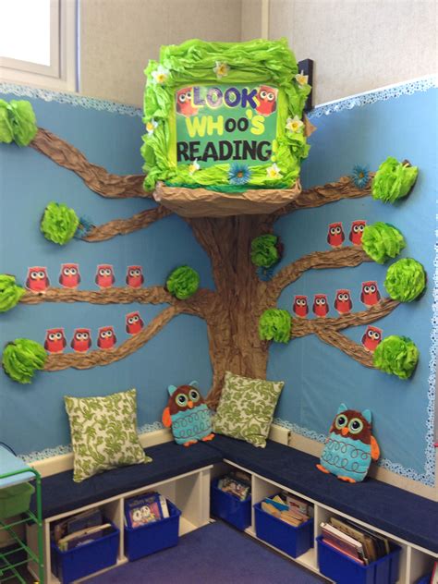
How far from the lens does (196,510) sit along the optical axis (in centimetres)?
319

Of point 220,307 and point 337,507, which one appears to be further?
point 220,307

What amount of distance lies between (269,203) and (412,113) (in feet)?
2.71

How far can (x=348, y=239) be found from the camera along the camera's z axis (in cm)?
298

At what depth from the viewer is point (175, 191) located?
2.69 m

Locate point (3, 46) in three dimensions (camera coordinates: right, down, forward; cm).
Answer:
(-111, -126, 277)

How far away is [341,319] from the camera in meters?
3.03

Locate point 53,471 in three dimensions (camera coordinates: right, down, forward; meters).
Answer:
(-0.90, 0.97, 2.91)

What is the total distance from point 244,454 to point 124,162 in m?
1.86

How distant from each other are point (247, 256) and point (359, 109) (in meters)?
1.16

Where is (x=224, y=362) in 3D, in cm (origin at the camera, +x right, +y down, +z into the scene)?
(3, 48, 366)

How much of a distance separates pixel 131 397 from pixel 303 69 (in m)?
2.17

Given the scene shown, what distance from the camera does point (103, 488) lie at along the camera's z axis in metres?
2.73

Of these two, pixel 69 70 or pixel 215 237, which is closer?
pixel 69 70

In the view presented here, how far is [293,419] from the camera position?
10.9ft

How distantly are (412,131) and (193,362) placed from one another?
190cm

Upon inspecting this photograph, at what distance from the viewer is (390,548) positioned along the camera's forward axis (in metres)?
2.56

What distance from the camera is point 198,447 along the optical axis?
3289mm

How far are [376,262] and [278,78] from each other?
3.50 ft

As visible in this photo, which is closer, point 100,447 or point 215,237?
point 100,447

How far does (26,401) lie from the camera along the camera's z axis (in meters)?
2.83
